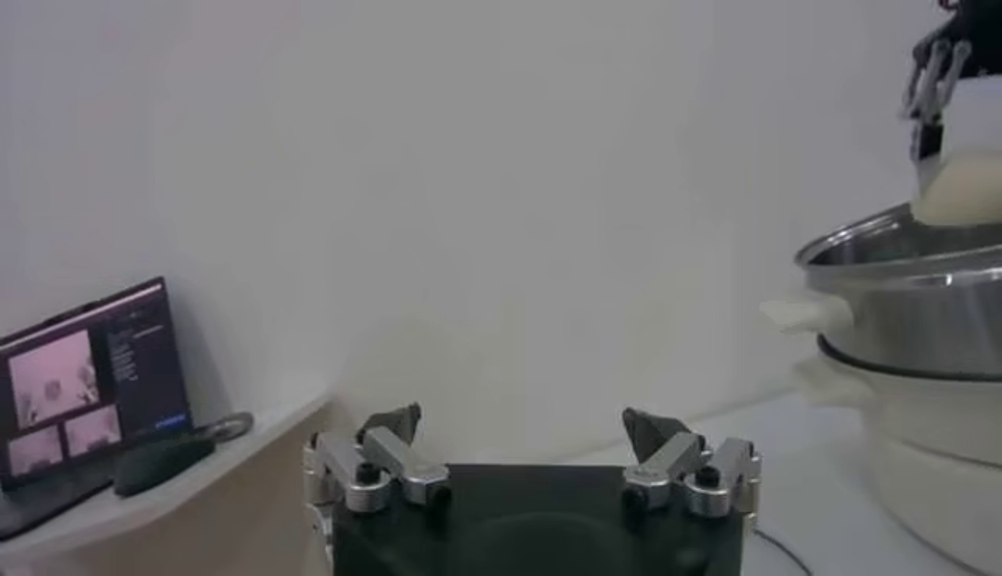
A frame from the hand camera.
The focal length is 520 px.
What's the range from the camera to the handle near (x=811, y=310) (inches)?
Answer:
That's 14.0 inches.
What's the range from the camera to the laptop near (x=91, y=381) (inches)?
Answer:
That's 32.0 inches.
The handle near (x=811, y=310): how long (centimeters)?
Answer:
around 6.2 centimeters
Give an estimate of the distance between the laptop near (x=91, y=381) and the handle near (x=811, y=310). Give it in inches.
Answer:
I'd say 38.9 inches.
